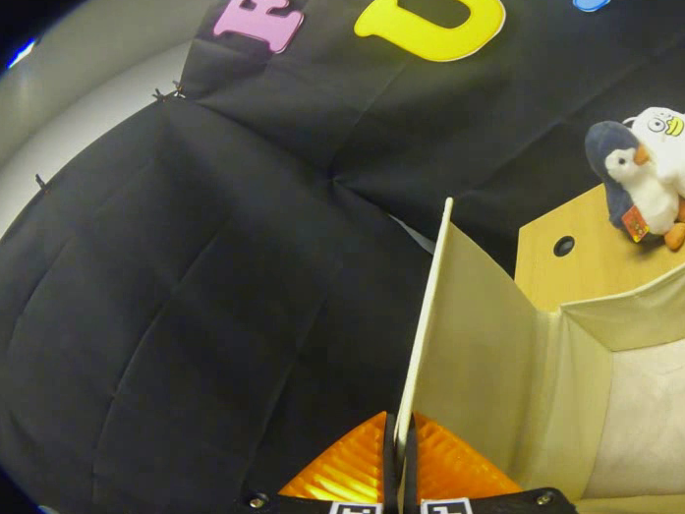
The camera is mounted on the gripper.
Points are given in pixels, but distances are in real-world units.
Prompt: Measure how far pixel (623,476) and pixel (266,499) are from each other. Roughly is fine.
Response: roughly 392 mm

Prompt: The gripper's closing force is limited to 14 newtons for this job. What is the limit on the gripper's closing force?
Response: The closing force is limited to 14 newtons.

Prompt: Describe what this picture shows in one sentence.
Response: A gripper holds the edge of an open fabric-lined box, with two plush toys on a wooden surface nearby and dark cloth with large letters behind.

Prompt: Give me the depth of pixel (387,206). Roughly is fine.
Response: roughly 972 mm

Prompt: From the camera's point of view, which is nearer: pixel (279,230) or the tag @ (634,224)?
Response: the tag @ (634,224)

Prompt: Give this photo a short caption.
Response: Gripper at the edge of a box

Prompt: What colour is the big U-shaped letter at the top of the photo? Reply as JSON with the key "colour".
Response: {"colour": "yellow"}

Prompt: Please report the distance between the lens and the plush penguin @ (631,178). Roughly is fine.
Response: roughly 287 mm

